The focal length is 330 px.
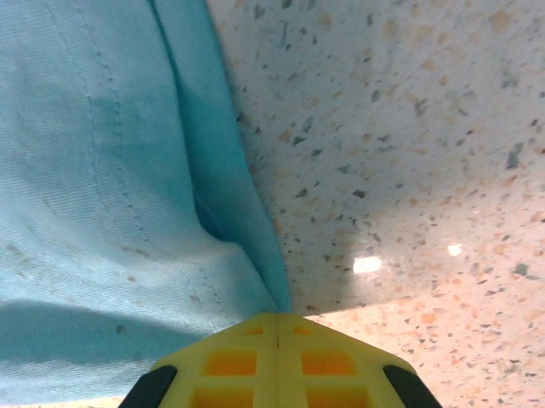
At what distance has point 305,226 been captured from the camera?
3.36 inches

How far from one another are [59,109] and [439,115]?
3.35 inches

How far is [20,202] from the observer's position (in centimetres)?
8.2

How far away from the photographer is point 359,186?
0.080m

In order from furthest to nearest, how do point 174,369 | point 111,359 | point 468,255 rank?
point 111,359, point 468,255, point 174,369

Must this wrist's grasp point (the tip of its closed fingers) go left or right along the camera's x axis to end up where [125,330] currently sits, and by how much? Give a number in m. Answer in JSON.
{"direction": "left", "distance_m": 0.048}

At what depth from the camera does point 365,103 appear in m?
0.072

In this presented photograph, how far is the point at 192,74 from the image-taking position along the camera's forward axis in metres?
0.070

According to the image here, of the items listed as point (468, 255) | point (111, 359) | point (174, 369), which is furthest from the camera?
point (111, 359)

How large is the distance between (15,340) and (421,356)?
0.129 meters

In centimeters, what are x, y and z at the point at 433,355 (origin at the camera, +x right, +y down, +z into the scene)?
(4.9, 4.6, 10.1)

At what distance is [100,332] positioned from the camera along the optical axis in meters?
0.106

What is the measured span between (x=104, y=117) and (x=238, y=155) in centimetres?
3.1

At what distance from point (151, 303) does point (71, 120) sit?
5.4cm

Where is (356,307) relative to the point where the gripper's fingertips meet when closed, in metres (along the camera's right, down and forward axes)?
(0.022, -0.006, 0.002)

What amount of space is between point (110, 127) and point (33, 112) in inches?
0.73

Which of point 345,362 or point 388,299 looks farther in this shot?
point 388,299

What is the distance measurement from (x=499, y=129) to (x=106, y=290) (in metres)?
0.109

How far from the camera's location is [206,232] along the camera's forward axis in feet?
0.272

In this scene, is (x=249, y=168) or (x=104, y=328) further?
(x=104, y=328)

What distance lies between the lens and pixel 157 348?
105mm

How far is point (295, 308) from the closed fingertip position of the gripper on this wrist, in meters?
0.008

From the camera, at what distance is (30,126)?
77 mm

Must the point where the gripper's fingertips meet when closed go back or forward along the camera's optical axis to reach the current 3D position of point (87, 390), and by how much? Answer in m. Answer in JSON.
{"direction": "forward", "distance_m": 0.023}

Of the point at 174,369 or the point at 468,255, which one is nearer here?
the point at 174,369

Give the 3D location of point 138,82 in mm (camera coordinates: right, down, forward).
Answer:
(-29, -27, 72)

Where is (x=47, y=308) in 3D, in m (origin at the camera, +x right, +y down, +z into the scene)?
(-0.071, 0.032, 0.104)
